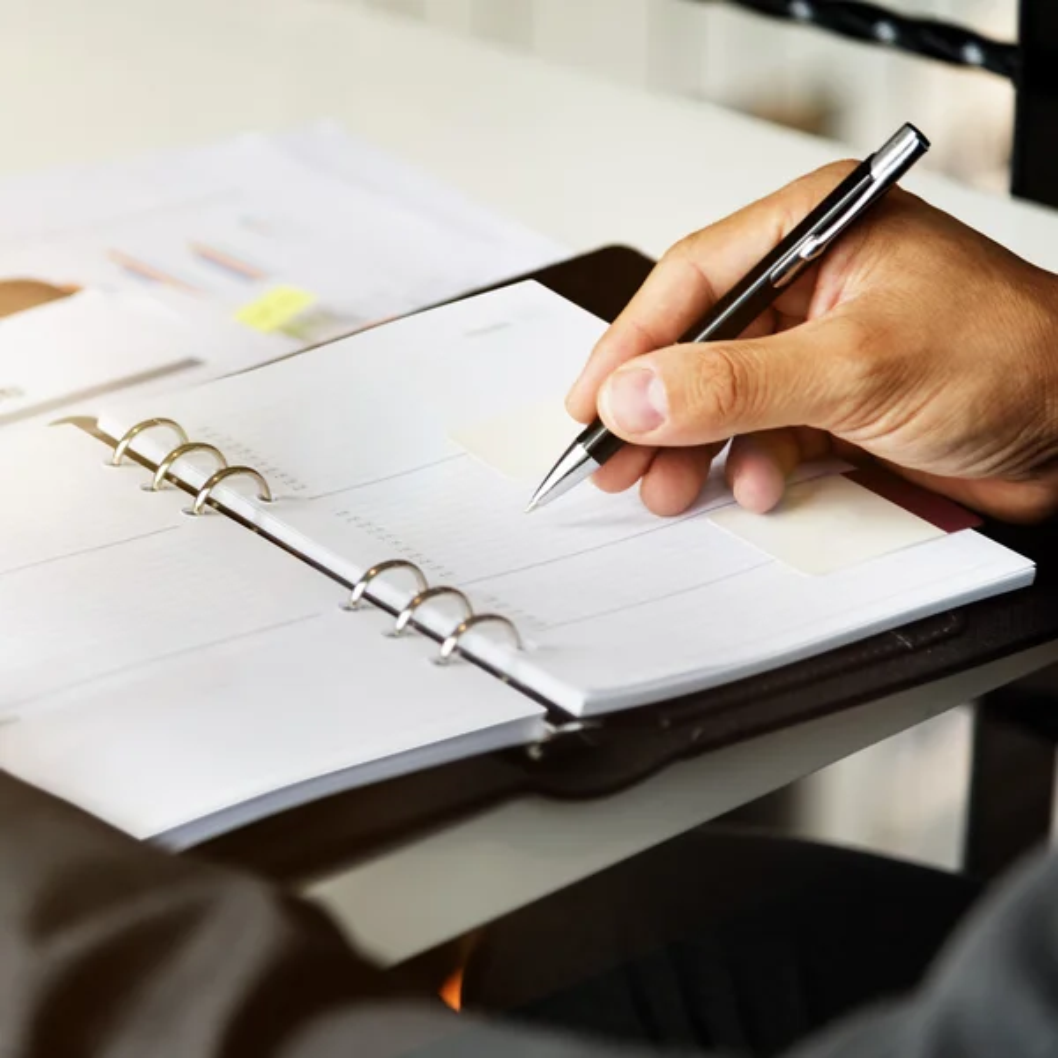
the pen clip at (859, 203) span across (cm): 0.4
depth of the silver pen (cm): 68.8
max dimension of the pen clip at (859, 203) (cm): 5.2
est. length of the silver pen (cm): 13.6
the silver pen width across (cm): 0.9
the lined page at (547, 559) length estimate (cm): 21.8
